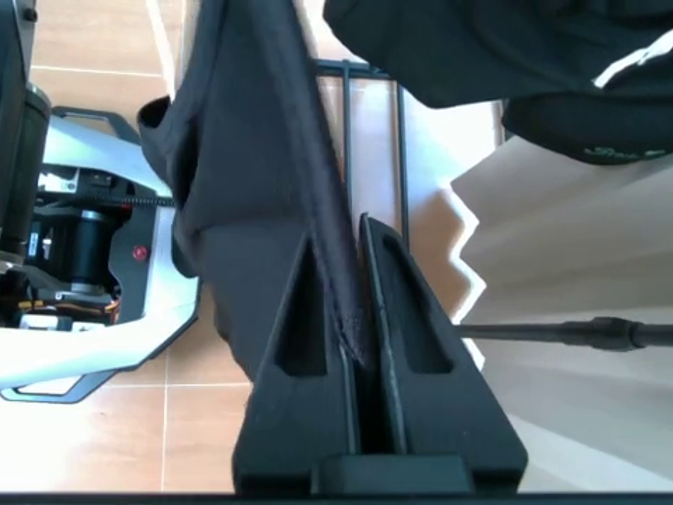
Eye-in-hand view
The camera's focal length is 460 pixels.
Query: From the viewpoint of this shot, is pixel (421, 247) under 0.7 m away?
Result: no
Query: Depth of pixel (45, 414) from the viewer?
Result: The camera is 101.9 cm from pixel (45, 414).
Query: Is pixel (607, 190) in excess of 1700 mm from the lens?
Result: no
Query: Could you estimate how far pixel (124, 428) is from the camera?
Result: Somewhere near 105.2 cm.
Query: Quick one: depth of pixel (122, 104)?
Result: It's roughly 111.4 cm from the lens.
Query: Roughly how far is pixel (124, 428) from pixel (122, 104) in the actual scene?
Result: Around 80.7 cm, point to point.
